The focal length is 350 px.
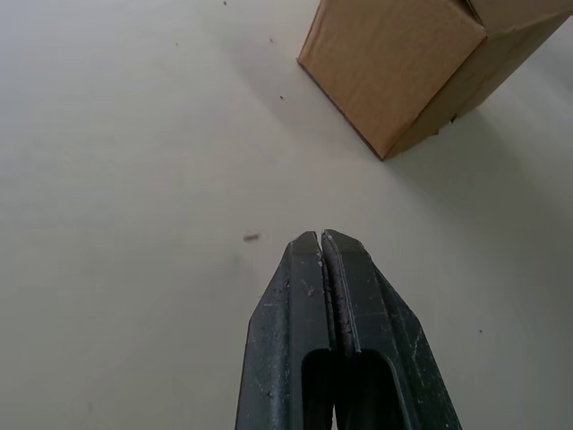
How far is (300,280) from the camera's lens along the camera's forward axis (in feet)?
0.230

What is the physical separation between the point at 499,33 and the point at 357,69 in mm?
54

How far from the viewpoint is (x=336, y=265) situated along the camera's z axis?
0.243ft

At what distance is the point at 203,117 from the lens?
14.3 centimetres

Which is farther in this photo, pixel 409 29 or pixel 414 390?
pixel 409 29

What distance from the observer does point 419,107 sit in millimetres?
142

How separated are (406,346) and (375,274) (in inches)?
0.60

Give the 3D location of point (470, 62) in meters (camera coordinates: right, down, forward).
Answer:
(0.066, -0.054, 0.127)

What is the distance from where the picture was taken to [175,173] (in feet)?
0.409

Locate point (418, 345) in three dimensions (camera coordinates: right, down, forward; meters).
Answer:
(0.023, 0.024, 0.062)

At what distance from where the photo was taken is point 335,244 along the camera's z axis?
80 mm

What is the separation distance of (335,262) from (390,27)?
107mm

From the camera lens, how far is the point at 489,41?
12.1 centimetres

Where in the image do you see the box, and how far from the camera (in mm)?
(407, 68), 139 mm

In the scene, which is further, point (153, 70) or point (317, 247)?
point (153, 70)

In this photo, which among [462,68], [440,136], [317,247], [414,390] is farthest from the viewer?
[440,136]

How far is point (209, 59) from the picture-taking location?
160 millimetres

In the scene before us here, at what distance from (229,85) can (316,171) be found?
0.180ft
